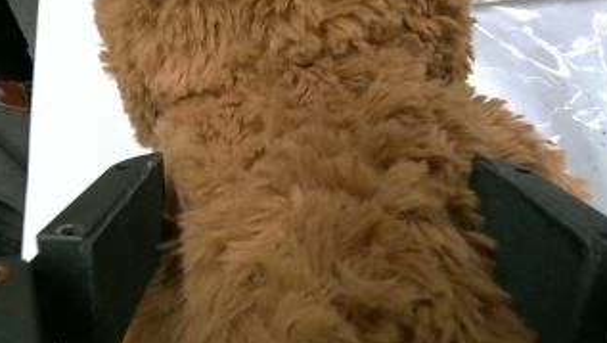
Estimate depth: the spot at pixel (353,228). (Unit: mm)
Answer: Somewhere near 79 mm.
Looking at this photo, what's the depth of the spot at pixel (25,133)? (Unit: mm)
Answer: Looks like 289 mm.
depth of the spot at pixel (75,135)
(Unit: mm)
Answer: It's about 209 mm away.
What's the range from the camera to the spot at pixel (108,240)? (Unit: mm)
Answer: Roughly 67 mm.
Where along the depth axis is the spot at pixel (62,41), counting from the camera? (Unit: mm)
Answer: Close to 226 mm.
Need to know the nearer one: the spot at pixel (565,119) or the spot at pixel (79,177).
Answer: Should be the spot at pixel (79,177).
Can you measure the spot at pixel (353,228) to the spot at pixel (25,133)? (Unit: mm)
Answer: Just about 302 mm.
